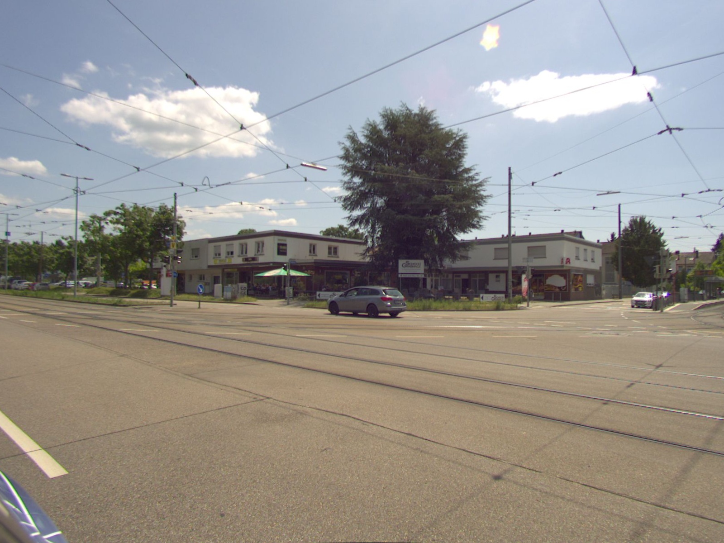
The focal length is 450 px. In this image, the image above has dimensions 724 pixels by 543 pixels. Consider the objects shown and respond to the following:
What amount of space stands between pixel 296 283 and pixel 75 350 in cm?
3672

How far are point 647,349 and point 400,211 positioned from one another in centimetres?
2965

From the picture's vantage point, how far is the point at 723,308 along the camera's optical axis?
99.7 feet

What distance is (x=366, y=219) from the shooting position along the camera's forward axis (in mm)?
40671

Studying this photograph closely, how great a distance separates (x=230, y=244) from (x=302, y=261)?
11.0 meters

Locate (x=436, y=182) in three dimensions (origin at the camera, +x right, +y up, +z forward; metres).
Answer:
(6.64, 7.71, 39.77)

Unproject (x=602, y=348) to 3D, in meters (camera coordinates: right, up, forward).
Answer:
(5.34, -1.65, 9.90)

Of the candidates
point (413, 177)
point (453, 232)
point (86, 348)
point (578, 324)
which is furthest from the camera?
point (453, 232)

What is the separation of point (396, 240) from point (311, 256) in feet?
32.9

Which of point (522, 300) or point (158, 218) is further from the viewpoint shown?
point (158, 218)

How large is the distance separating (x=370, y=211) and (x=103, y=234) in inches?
1357

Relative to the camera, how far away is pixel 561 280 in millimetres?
49768

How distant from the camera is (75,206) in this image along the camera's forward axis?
38.6 m

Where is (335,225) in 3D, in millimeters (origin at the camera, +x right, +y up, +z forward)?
(-4254, 7053, 71632)

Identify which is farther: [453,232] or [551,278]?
[551,278]

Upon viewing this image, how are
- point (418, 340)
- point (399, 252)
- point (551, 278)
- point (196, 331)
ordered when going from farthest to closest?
point (551, 278) → point (399, 252) → point (196, 331) → point (418, 340)

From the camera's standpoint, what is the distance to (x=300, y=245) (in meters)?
49.9

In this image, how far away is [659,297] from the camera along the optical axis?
116ft

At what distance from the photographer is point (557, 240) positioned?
48.2m

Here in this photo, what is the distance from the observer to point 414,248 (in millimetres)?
43417

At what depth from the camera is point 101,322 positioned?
594 inches

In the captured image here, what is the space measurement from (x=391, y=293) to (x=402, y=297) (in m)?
0.52
